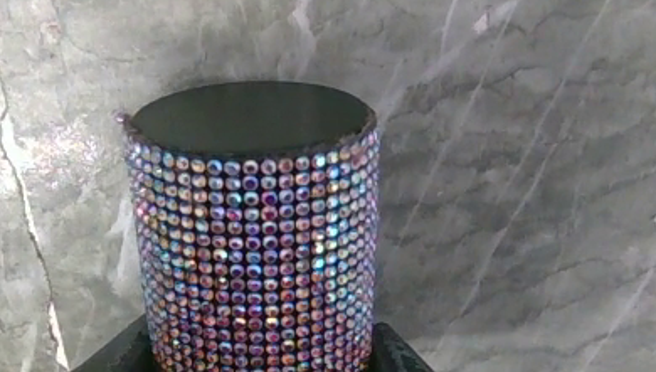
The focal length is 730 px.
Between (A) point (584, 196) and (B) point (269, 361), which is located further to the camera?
(A) point (584, 196)

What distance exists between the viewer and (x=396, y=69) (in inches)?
5.14

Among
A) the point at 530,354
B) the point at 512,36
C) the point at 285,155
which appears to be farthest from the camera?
the point at 530,354

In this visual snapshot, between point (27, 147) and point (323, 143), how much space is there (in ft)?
0.204

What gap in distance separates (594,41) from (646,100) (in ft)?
0.053

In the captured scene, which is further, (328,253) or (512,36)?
(512,36)

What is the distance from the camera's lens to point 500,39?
0.130 meters

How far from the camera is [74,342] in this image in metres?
0.149

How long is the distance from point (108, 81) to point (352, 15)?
0.044 meters

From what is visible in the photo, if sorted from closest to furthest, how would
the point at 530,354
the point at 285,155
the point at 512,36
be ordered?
the point at 285,155
the point at 512,36
the point at 530,354

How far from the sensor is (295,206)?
0.099 m

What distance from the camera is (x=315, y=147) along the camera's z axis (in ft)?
0.324

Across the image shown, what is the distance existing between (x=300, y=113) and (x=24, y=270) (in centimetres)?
6.9

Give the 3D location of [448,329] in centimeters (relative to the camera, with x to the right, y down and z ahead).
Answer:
(2.6, 3.1, 15.5)

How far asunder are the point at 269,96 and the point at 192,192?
28mm

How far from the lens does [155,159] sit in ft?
0.331

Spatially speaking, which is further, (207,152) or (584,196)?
(584,196)

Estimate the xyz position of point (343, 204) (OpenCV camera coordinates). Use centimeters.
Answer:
(0.2, 0.3, 10.3)

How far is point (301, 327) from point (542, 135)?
0.062 m

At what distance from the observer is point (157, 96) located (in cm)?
12.9

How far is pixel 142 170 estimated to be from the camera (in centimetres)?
10.4

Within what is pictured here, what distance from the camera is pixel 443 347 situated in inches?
6.19

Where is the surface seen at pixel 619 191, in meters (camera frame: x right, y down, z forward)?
(0.057, 0.001, 0.144)
